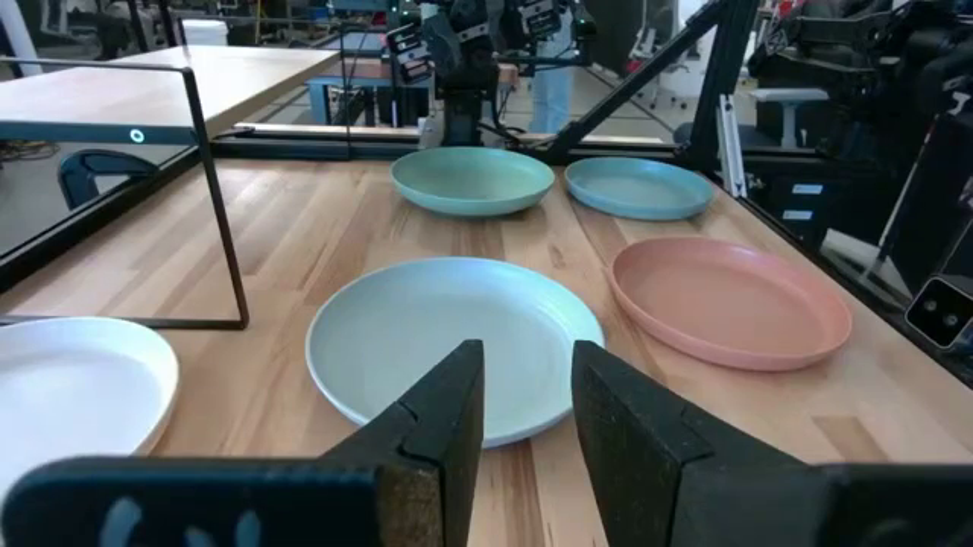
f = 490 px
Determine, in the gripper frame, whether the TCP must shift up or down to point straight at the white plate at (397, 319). In the gripper's own frame, pointing straight at the white plate at (397, 319) requires the gripper to move down.
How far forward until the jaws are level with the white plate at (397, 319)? The approach-axis offset between the TCP and the white plate at (397, 319) is 25.3 cm.
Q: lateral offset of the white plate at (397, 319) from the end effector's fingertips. The side offset from the fingertips to the white plate at (397, 319) works out to 8.3 cm to the left.
